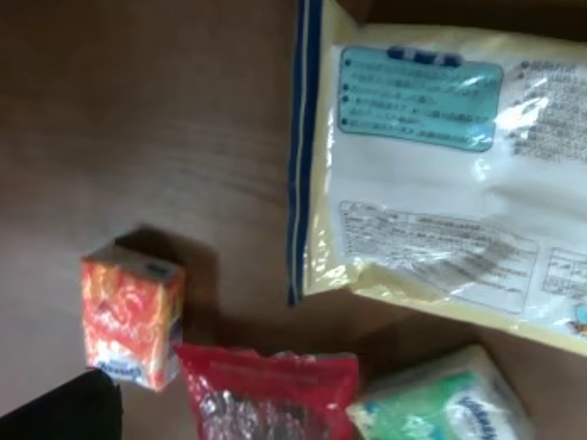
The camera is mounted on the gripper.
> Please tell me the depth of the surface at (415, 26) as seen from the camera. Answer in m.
approximately 0.219 m
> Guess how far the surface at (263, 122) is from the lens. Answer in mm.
approximately 267 mm
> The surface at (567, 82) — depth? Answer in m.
approximately 0.173 m
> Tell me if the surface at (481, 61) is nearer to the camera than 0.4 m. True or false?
true
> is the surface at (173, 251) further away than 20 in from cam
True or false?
false
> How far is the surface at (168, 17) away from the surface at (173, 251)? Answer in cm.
approximately 12.5 cm
